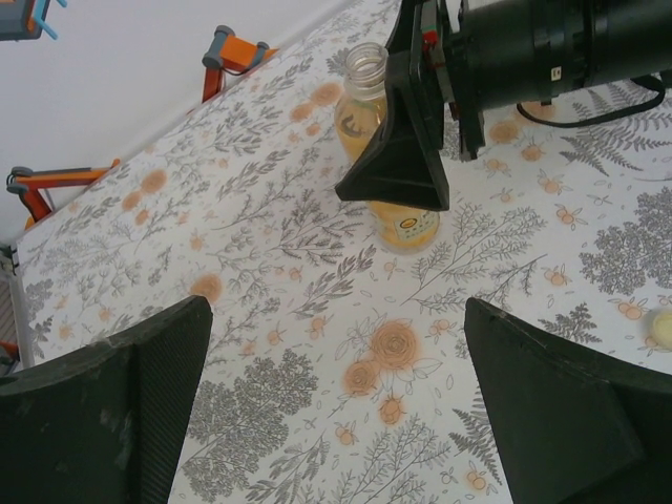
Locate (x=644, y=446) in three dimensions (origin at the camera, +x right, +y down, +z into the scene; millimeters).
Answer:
(49, 31, 65)

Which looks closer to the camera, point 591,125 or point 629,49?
point 629,49

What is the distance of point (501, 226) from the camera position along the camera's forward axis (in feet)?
1.29

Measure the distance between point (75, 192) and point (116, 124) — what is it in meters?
0.13

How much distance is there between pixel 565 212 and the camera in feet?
1.25

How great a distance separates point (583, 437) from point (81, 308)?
0.56 m

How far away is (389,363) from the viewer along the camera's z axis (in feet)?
1.21

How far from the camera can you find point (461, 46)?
20.2 centimetres

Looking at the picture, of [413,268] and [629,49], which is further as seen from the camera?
[413,268]

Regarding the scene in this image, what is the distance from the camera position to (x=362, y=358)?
378mm

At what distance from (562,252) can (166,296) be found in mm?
417

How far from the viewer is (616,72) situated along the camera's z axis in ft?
0.68

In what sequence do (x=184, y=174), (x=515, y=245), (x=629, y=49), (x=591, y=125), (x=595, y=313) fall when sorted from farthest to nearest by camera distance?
(x=184, y=174) → (x=591, y=125) → (x=515, y=245) → (x=595, y=313) → (x=629, y=49)

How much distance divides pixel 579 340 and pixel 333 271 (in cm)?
22.7

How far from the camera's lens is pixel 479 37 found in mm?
215

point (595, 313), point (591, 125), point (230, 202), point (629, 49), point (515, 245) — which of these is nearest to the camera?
point (629, 49)

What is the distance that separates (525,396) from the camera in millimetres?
102

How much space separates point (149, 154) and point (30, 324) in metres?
0.28

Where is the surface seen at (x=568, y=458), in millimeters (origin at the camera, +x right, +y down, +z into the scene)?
(48, 42, 83)

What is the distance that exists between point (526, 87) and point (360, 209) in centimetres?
24.3

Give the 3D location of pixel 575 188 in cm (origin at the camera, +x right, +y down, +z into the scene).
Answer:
(23.1, -6.1, 38.6)

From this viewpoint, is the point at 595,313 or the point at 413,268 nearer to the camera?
the point at 595,313

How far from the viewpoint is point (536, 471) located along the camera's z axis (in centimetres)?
9.7
